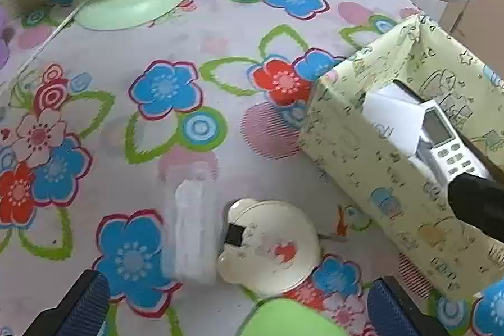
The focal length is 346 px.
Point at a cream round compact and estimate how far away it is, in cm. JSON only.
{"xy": [269, 244], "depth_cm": 26.6}
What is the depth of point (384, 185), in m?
0.232
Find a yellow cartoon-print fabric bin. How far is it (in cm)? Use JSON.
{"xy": [378, 169], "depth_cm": 22.7}
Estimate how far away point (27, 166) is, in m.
0.313
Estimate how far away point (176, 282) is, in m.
0.268
